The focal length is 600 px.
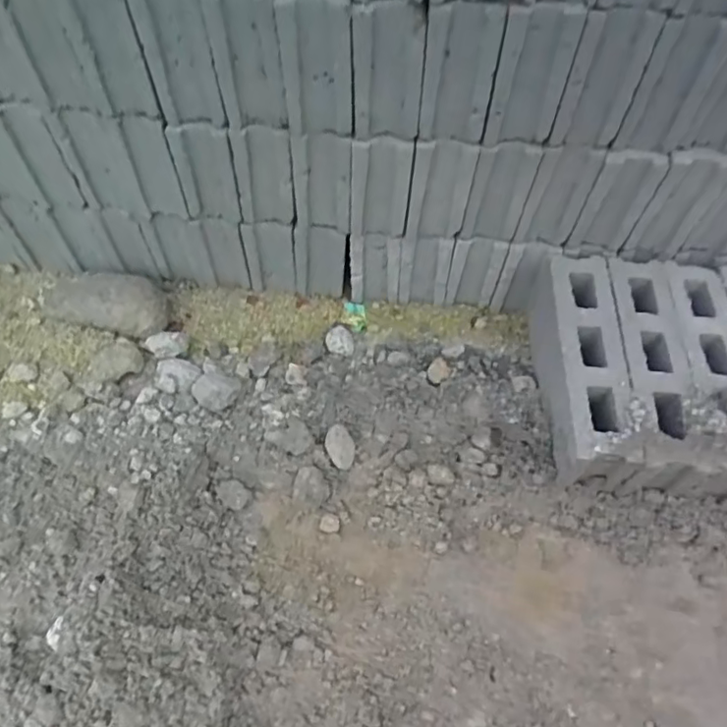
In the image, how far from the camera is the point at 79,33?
82.3 cm

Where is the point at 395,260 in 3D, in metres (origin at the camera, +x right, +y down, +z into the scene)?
(0.062, -0.198, 1.153)

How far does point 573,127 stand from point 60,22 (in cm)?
74.5

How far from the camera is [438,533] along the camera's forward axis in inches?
38.92

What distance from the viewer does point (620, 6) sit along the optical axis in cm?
71.7

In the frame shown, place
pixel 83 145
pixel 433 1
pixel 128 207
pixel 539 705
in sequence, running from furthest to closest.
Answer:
pixel 128 207
pixel 83 145
pixel 539 705
pixel 433 1

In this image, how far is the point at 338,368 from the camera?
1.160m

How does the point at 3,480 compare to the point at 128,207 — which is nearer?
the point at 3,480

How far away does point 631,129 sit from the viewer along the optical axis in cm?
91.8

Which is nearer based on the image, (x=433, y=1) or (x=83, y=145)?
(x=433, y=1)

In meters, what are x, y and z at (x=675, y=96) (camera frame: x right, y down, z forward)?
(0.456, -0.390, 0.872)

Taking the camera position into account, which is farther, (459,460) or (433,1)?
(459,460)

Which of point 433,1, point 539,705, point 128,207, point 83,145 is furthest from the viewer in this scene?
point 128,207

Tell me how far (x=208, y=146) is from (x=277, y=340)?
0.397 metres

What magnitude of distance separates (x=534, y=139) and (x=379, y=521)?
0.663 meters

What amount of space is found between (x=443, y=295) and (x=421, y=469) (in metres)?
0.392

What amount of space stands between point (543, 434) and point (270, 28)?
750mm

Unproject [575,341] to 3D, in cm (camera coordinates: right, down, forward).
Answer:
(35.5, -3.7, 100.1)

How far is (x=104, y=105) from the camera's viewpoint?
0.918 m

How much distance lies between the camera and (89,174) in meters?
1.050

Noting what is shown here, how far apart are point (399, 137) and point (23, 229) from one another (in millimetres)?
794

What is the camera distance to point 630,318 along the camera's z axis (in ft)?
3.355

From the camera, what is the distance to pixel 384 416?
1097 millimetres
